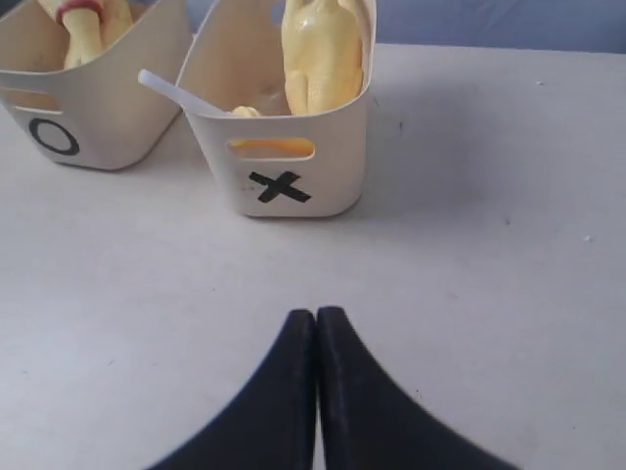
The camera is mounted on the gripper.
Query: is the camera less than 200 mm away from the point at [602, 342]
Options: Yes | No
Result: No
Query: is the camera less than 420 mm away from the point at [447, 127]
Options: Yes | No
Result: No
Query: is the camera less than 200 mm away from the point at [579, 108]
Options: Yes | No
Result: No
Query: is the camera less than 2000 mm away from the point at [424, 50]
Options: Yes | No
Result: Yes
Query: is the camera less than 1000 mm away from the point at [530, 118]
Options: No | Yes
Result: Yes
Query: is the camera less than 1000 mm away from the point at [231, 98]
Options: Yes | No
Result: Yes
